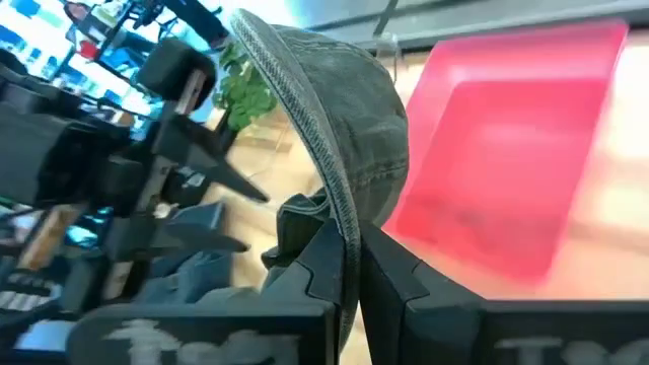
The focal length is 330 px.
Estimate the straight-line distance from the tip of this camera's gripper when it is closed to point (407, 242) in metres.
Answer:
0.307

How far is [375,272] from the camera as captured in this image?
7.7 cm

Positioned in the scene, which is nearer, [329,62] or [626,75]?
[329,62]

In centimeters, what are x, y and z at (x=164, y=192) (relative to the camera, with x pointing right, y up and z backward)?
(-11.3, -0.6, -23.5)

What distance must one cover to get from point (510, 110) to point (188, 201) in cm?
62.0

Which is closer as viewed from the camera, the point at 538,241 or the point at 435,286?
the point at 435,286

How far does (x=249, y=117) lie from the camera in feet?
2.287

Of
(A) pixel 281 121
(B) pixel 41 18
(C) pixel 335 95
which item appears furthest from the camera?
(B) pixel 41 18

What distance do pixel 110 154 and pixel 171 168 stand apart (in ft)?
0.126

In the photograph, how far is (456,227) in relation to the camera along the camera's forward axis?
1.213 ft

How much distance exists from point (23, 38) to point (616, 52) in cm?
448.1

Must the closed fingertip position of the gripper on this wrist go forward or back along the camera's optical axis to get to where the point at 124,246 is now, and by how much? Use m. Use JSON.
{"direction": "forward", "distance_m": 0.092}

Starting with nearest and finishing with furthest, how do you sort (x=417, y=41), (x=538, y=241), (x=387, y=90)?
(x=387, y=90) → (x=538, y=241) → (x=417, y=41)

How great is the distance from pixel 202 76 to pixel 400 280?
0.209 meters

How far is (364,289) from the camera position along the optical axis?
89 mm

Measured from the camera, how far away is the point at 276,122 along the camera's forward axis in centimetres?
68.6

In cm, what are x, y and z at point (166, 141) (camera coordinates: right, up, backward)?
(-9.8, 2.6, -20.5)

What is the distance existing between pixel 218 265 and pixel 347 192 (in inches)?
19.05

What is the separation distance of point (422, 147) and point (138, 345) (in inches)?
17.38

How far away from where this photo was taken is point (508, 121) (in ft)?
1.271

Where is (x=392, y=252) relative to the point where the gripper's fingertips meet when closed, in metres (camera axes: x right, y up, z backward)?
(0.006, 0.002, 0.030)

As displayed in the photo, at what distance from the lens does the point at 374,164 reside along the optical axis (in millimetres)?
123

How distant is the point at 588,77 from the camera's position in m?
0.354

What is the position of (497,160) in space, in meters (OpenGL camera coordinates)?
(0.198, 0.026, -0.375)

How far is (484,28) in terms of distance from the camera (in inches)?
18.57

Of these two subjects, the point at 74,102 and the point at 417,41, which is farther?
the point at 417,41

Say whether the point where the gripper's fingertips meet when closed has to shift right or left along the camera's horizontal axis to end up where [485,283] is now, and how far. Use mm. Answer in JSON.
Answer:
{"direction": "right", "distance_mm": 151}
